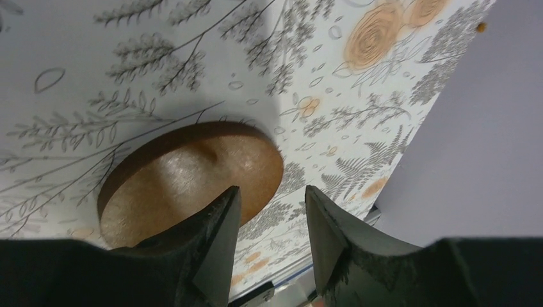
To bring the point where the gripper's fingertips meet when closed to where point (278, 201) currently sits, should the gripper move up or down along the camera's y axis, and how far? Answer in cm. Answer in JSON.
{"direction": "down", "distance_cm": 2.0}

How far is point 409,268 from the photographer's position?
0.138 feet

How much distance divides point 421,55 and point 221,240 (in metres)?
0.183

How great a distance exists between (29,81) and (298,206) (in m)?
0.222

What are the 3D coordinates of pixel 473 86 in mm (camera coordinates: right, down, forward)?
(181, -64, 249)

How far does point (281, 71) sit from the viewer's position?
0.451 feet

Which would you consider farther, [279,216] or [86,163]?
[279,216]

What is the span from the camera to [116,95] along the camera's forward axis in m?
0.104

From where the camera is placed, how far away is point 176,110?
12.2 cm

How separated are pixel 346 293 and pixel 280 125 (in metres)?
0.113

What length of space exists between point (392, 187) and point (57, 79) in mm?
421

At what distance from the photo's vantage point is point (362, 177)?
0.304 metres

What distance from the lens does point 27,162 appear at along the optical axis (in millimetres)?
105

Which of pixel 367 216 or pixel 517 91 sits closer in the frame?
pixel 517 91

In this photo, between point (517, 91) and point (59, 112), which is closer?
point (59, 112)

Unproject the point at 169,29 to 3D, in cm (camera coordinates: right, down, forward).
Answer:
(-3.7, -4.5, 9.7)

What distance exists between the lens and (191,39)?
0.104 metres

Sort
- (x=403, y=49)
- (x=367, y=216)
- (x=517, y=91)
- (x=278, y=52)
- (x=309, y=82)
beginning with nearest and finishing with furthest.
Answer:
(x=278, y=52)
(x=309, y=82)
(x=403, y=49)
(x=517, y=91)
(x=367, y=216)

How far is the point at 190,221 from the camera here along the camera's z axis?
9.5 centimetres

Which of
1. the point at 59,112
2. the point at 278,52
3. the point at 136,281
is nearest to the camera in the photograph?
the point at 136,281

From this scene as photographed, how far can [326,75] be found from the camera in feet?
0.513

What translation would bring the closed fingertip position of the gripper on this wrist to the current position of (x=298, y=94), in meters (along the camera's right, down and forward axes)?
(0.014, -0.053, 0.006)

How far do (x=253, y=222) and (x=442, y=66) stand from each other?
202 millimetres

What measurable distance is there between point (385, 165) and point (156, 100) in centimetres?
27.0

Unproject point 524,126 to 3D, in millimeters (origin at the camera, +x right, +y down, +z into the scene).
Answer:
(212, -25, 231)

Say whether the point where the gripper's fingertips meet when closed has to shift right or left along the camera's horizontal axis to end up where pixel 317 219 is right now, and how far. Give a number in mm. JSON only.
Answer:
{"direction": "right", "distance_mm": 18}

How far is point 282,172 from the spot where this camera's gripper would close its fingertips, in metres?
0.035
